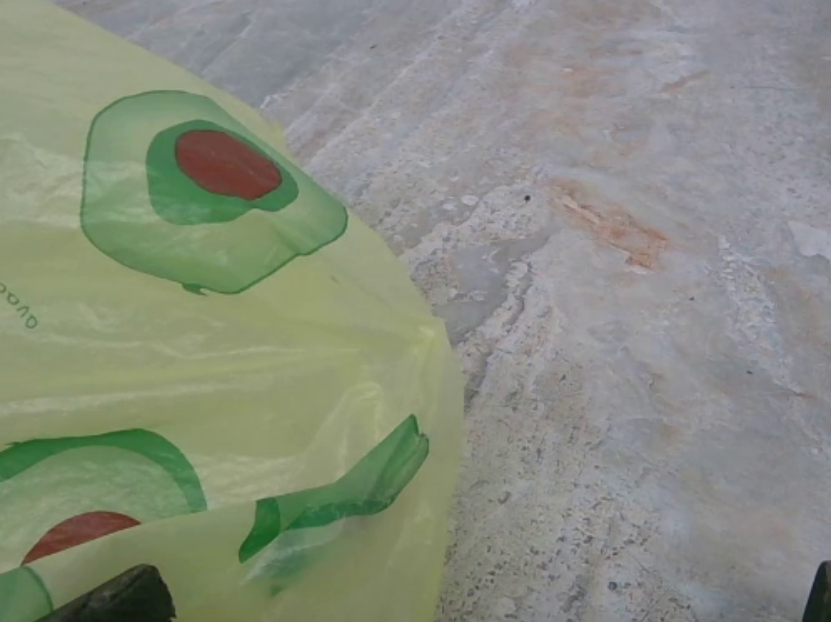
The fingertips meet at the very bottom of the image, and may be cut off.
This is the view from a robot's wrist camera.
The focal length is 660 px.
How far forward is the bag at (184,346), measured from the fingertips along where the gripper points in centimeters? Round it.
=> 4 centimeters
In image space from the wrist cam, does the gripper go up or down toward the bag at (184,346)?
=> up
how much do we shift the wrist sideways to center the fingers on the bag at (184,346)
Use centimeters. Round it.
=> 6 centimeters to the left
